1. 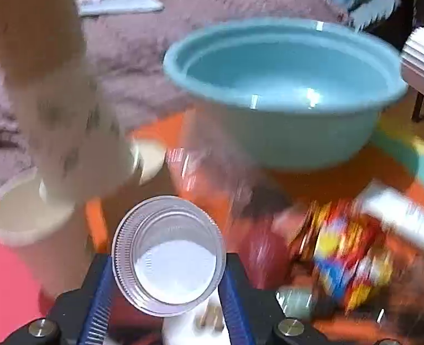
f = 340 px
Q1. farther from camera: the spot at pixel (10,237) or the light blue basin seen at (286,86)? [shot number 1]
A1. the light blue basin seen at (286,86)

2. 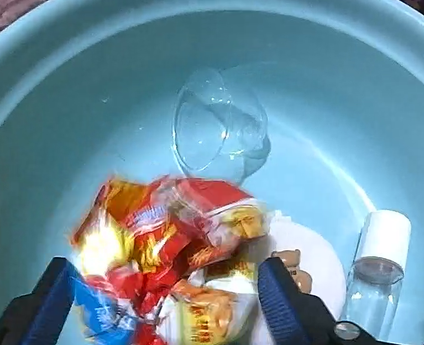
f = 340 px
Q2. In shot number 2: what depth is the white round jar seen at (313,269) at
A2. around 0.142 m

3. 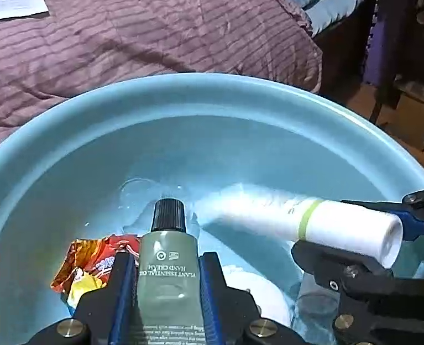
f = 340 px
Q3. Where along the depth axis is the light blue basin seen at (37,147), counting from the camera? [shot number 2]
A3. around 0.144 m

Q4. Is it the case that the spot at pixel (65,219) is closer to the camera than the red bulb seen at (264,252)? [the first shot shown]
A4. yes

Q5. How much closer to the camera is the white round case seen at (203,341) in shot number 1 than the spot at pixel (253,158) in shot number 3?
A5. 0.065 m

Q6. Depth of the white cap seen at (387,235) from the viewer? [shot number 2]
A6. around 0.153 m

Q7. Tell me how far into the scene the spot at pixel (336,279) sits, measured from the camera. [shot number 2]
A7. around 0.141 m

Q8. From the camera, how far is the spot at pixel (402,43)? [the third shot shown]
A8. around 1.168 m

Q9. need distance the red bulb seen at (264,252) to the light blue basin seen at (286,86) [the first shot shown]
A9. around 0.306 m

